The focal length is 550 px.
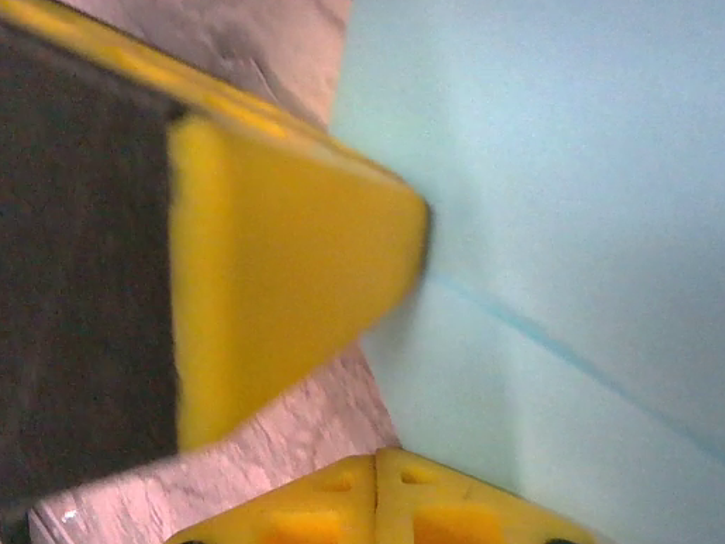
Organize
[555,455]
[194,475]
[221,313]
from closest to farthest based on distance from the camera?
[221,313] → [555,455] → [194,475]

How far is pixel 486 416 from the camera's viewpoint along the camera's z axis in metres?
0.079

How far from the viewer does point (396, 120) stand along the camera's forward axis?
0.078 meters

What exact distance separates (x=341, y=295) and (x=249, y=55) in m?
0.053

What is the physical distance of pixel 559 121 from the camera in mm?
64

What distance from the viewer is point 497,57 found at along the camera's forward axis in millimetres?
67

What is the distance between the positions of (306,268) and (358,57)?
0.038 m

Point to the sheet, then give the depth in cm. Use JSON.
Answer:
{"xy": [622, 216], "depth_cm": 6.1}

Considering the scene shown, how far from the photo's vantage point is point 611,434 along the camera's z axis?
67 mm

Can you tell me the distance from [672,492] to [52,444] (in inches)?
2.70

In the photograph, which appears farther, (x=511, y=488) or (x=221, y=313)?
(x=511, y=488)

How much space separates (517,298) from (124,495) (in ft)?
0.517

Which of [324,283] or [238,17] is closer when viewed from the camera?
[324,283]

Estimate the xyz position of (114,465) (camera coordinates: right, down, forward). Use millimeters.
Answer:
(-25, 20, 56)

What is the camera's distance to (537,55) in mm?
64

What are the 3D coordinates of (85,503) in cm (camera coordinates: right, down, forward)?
(-10.3, 8.6, 20.3)

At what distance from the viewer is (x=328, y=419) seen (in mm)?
102

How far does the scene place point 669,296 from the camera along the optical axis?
0.196 ft
